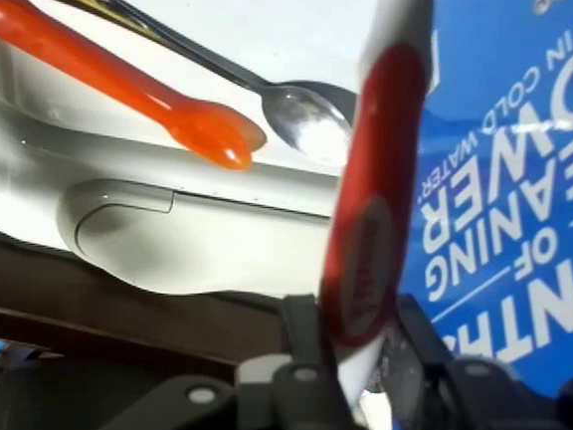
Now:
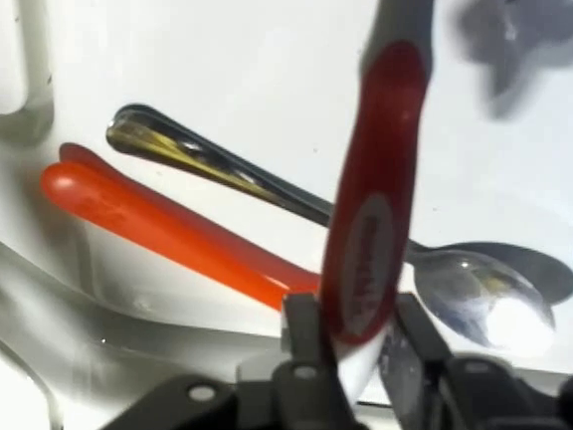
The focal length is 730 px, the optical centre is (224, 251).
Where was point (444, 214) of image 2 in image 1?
[278, 57]
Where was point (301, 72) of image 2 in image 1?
out of view
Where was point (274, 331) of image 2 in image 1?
[159, 141]
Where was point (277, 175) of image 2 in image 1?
[160, 21]
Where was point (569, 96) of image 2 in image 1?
out of view
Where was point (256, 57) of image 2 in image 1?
out of view
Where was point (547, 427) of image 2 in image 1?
on the gripper
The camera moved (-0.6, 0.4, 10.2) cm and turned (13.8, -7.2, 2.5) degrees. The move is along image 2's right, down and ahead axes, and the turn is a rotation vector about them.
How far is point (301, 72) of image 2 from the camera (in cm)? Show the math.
Match in image 1: out of view, so can't triangulate
Depth by eye ≈ 21.5 cm
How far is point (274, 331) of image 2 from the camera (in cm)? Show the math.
Match in image 1: (159, 141)
Lens distortion: small
Corrected for the turn = (159, 141) rotated by (-13.8, 7.2, -2.5) degrees = (251, 319)
Parallax in x = 251 - 274 = -23 px
Pixels from centre = 251 - 224 = 27 px
Depth = (focal length * move right - pixels from centre * move ahead) / parallax = (730 * (-0.6) - 27 * 10.2) / (-23) = (-438 - 275.4) / (-23) = -713.4 / (-23) = 31.0 cm
